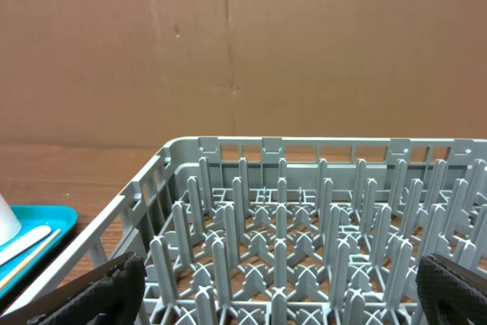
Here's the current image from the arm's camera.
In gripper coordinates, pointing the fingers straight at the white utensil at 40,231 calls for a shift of 31.6 cm to the left and 16.9 cm down.
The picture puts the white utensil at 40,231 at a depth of 37.8 cm.
